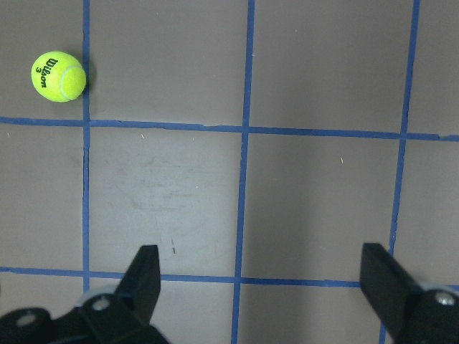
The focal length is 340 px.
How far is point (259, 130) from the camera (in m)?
0.505
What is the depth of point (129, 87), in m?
0.497
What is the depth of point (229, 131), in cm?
50.5
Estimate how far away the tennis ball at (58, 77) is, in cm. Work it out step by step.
True size: about 6.6 cm
Endpoints: (58, 51), (58, 101)
Size in the image = 101 - 51 = 50 px
Depth = focal length * true size / size in the image = 340 * 6.6 / 50 = 44.9 cm
